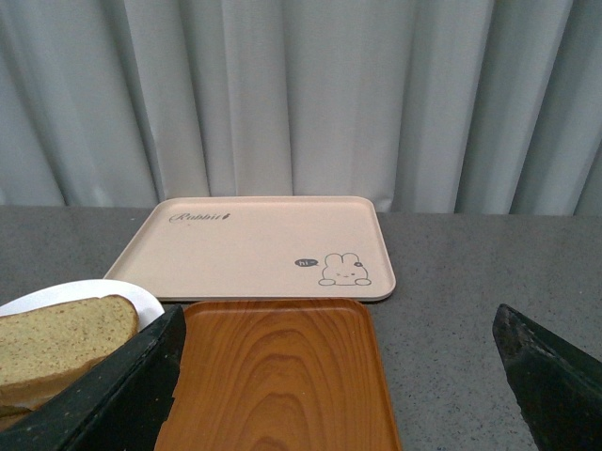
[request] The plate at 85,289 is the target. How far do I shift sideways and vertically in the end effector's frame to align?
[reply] left: 10.4 inches and down: 8.3 inches
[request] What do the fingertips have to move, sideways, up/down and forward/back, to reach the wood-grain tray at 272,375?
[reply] left: 1.5 inches, down: 9.4 inches and forward: 6.7 inches
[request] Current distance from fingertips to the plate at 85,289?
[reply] approximately 17.0 inches
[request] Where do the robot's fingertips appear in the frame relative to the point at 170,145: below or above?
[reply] below
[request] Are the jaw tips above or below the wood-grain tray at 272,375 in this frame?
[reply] above
